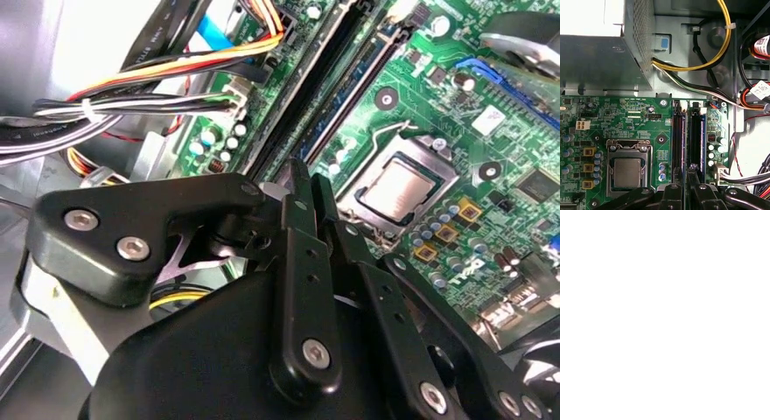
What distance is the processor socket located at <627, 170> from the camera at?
Roughly 19.7 cm from the viewpoint.

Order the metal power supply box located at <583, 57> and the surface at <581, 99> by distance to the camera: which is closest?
Closer: the metal power supply box located at <583, 57>

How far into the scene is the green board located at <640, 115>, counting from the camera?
Roughly 20.7 cm.

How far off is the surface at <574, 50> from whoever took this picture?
8.5 cm from the camera.

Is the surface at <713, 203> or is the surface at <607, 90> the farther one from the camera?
The surface at <607, 90>, by depth.

